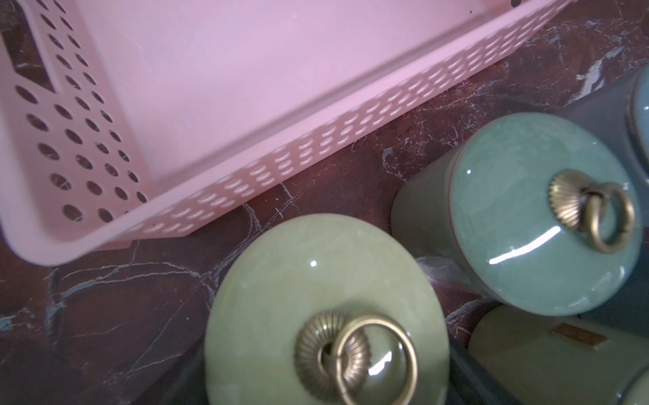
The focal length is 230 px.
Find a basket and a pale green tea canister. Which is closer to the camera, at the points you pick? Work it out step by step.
Basket: at (203, 97), depth ≈ 18.0 cm
Pale green tea canister: at (328, 326), depth ≈ 6.4 cm
Depths: 6.4 < 18.0
Closer to the camera: pale green tea canister
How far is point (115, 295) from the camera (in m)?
0.159
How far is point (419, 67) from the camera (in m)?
0.101
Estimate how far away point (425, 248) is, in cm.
12.5
